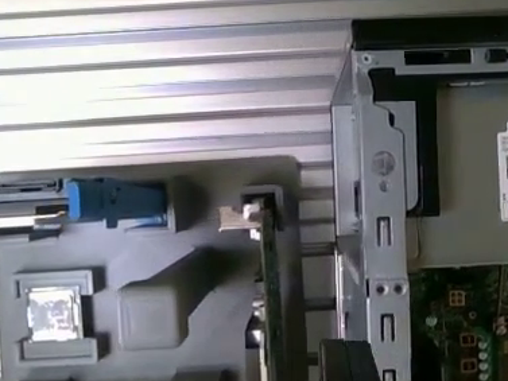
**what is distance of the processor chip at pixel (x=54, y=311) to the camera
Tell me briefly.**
Approximately 36.1cm.

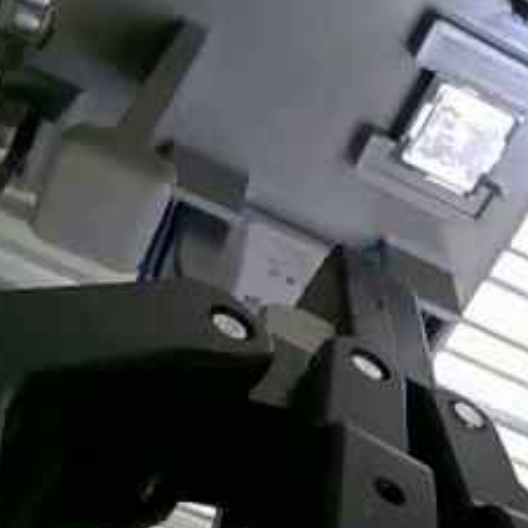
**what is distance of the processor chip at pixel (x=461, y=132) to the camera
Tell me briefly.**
Approximately 34.2cm.

